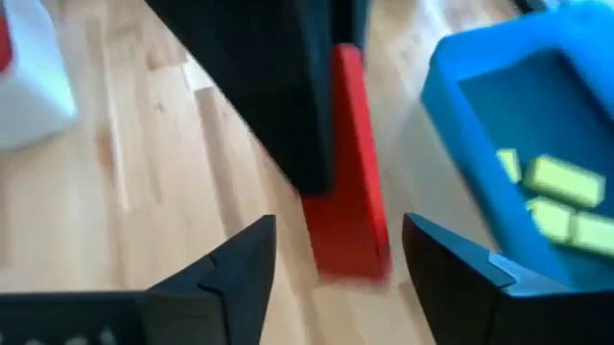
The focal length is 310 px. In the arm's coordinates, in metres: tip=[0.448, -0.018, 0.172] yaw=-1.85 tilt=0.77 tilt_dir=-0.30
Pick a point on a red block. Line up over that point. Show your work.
Red block: at (343, 214)
Spot straight below the gripper: (343, 226)
Error right in the image ≈ -0.001 m
Error up in the image ≈ 0.001 m
Image right, in the arm's axes = (cos(yaw), sin(yaw)) = (cos(-1.85), sin(-1.85)) = (-0.276, -0.961)
Image up, in the arm's axes = (-sin(yaw), cos(yaw)) = (0.961, -0.276)
Move = error right × image right + error up × image up = -0.001 × (-0.276, -0.961) + 0.001 × (0.961, -0.276) = (0.001, 0.001) m
New position = tip + move = (0.448, -0.018) + (0.001, 0.001) = (0.449, -0.017) m
Distance to move = √(0.001² + 0.001²) = 0.001 m
Already lined up (within 0.02 m)? 0.001 < 0.02, so yes
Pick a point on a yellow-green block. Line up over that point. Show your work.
Yellow-green block: at (557, 178)
Spot straight below the gripper: (343, 226)
Error right in the image ≈ 0.223 m
Error up in the image ≈ 0.086 m
Image right, in the arm's axes = (cos(yaw), sin(yaw)) = (cos(-1.85), sin(-1.85)) = (-0.276, -0.961)
Image up, in the arm's axes = (-sin(yaw), cos(yaw)) = (0.961, -0.276)
Move = error right × image right + error up × image up = 0.223 × (-0.276, -0.961) + 0.086 × (0.961, -0.276) = (0.021, -0.238) m
New position = tip + move = (0.448, -0.018) + (0.021, -0.238) = (0.469, -0.256) m
Distance to move = √(0.021² + (-0.238)²) = 0.239 m
Already lined up (within 0.02 m)? 0.239 ≥ 0.02, so no
